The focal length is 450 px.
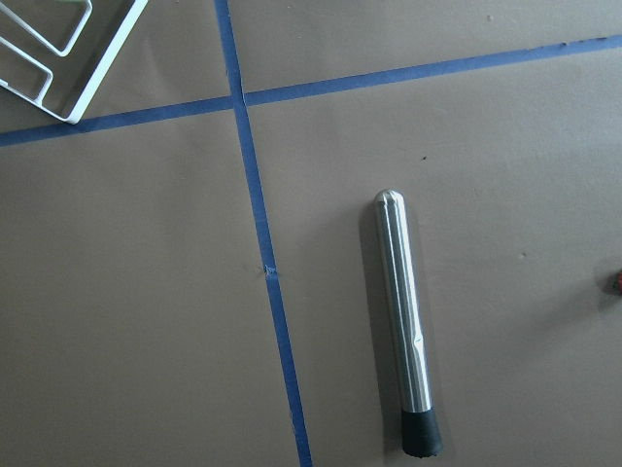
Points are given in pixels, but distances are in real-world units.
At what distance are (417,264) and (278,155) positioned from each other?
0.459 ft

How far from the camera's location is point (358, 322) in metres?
0.361

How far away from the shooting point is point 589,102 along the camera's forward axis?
365mm

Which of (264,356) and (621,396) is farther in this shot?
(621,396)

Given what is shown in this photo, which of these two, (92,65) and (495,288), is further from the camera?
(495,288)

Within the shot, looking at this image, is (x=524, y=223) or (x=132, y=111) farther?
(x=524, y=223)

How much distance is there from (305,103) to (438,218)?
0.138 metres

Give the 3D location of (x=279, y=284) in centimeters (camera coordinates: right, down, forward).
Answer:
(-2.5, 3.8, 35.4)

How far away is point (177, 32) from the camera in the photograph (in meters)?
0.336

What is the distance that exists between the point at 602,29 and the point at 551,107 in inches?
2.97

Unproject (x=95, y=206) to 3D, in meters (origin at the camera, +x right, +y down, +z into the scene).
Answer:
(-0.162, -0.022, 0.339)

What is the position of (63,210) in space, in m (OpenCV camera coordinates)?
(-0.185, -0.019, 0.337)

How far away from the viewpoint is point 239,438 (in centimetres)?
35.9

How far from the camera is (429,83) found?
0.354 metres

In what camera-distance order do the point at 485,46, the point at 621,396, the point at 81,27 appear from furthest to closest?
1. the point at 621,396
2. the point at 485,46
3. the point at 81,27

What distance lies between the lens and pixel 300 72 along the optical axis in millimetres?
345

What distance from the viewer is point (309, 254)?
13.97 inches

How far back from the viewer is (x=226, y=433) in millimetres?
358

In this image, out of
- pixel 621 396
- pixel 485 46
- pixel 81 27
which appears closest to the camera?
pixel 81 27

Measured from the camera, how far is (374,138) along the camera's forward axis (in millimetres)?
353

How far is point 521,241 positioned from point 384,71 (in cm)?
17.6

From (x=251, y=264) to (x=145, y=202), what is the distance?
92 mm

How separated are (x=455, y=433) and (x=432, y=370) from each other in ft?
0.189
